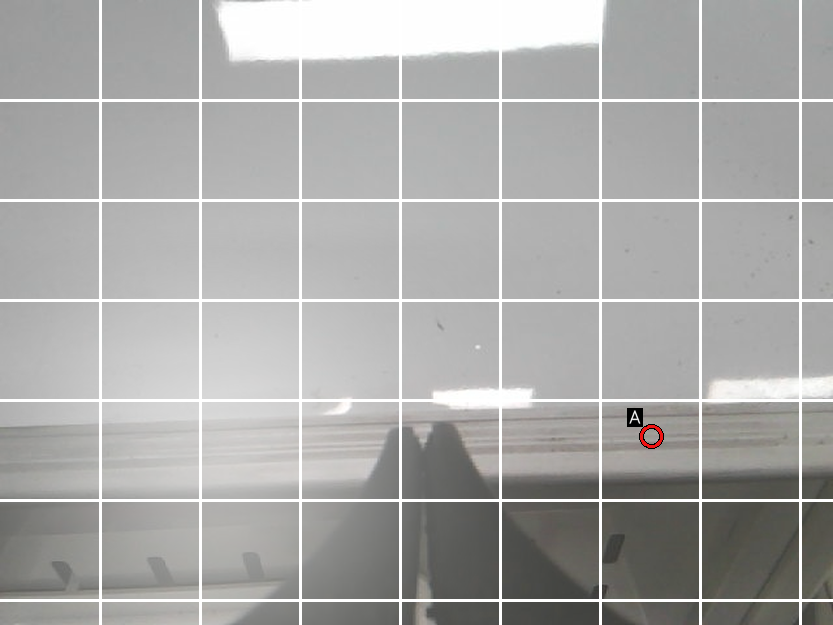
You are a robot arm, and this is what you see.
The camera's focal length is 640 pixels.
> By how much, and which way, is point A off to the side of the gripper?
About 6.3 centimetres right.
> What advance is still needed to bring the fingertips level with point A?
That'd be 5.1 centimetres.
